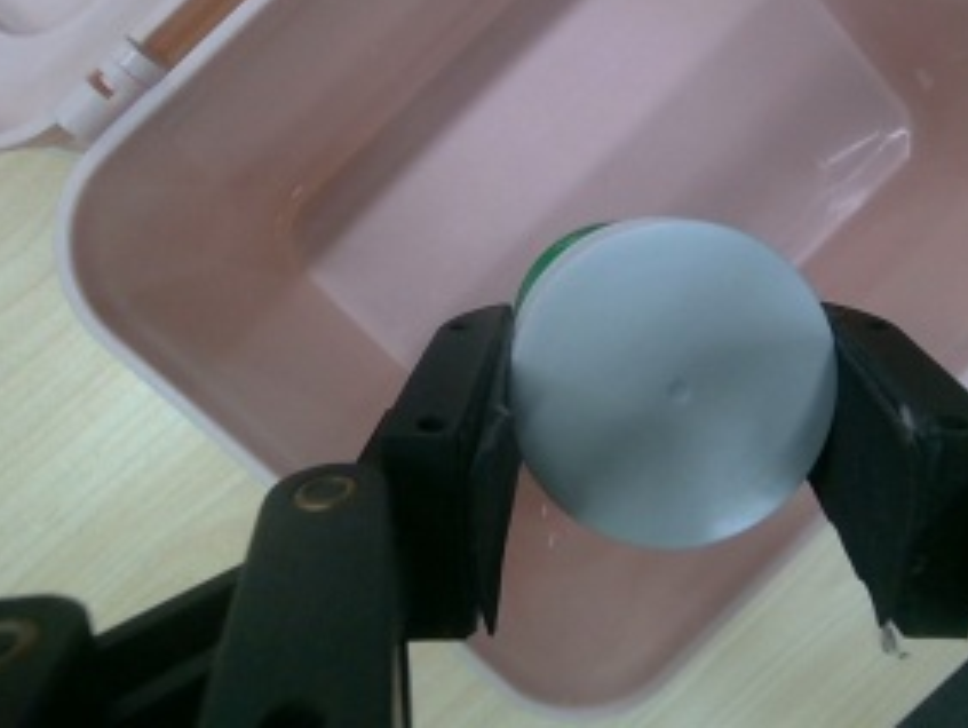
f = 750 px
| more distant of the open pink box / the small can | open pink box |
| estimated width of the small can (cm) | 3.9 |
